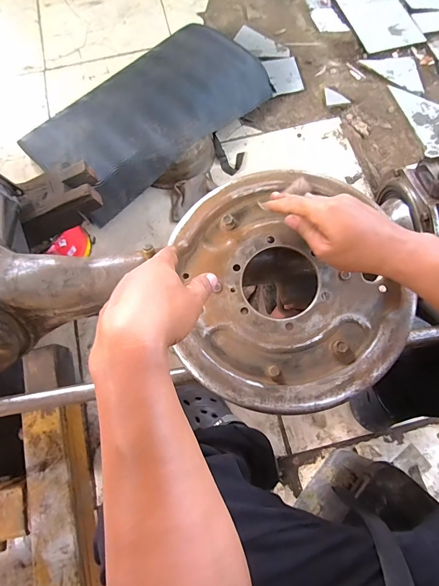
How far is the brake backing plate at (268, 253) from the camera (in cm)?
40.5
